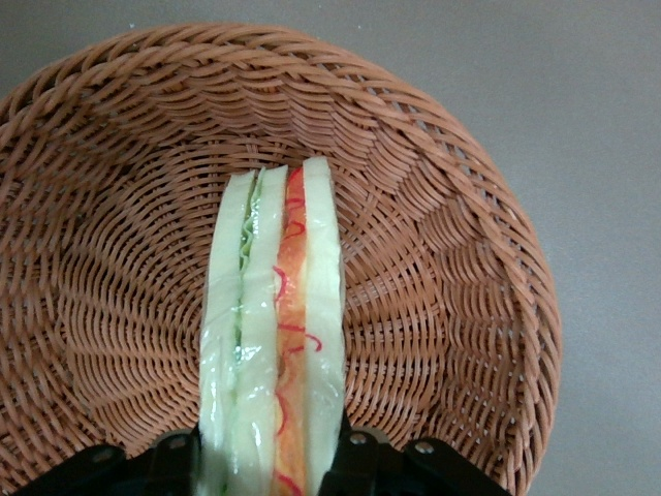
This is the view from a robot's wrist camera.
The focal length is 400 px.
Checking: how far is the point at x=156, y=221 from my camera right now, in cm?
approximately 20.8cm
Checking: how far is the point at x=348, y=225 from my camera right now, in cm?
approximately 20.0cm
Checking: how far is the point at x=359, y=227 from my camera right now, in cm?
approximately 19.9cm
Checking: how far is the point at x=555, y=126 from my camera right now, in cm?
approximately 20.1cm
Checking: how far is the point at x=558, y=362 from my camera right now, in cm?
approximately 16.4cm
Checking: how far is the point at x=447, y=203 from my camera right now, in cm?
approximately 17.1cm
